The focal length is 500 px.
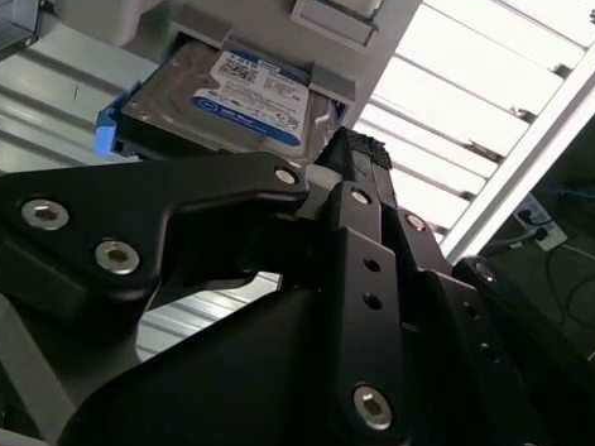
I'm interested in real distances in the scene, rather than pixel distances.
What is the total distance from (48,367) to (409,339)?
59 millimetres

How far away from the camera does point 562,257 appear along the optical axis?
4.781ft

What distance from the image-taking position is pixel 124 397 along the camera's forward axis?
61 mm

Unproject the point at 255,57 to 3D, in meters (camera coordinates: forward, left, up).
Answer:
(0.329, 0.028, 0.110)

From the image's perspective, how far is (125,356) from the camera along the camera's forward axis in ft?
0.242

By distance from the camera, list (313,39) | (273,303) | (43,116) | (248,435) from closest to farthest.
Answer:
(248,435)
(273,303)
(313,39)
(43,116)

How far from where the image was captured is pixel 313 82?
12.67 inches

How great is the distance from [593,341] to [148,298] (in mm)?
1920

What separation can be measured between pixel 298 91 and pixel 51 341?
0.869ft

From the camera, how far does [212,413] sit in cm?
6.4

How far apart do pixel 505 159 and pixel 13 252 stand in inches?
15.05

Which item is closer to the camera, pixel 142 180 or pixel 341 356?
pixel 341 356

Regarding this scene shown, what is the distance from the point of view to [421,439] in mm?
72

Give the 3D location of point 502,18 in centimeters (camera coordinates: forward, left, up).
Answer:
(32.5, -14.0, 14.0)

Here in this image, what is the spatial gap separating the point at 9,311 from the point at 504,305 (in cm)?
9.2

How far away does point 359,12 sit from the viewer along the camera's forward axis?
0.318m

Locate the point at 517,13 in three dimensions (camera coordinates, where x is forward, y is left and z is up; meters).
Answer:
(0.322, -0.149, 0.142)

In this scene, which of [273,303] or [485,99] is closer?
[273,303]

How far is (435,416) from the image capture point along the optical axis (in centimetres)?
7.7

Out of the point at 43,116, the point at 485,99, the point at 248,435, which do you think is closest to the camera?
the point at 248,435

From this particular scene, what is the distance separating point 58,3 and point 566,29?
311 millimetres

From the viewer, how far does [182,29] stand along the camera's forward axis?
0.307m

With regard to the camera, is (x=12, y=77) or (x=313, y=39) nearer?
(x=313, y=39)
